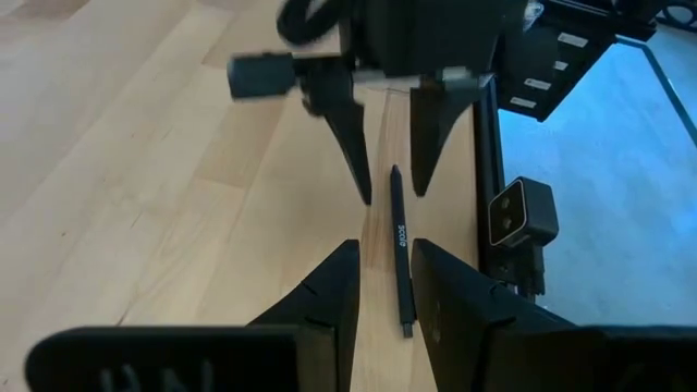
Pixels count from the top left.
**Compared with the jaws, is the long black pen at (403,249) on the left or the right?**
Right

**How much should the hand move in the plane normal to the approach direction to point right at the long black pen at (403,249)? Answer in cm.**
Right 2.9 cm; down 7.4 cm

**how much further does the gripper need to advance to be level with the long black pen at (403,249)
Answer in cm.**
14.6 cm

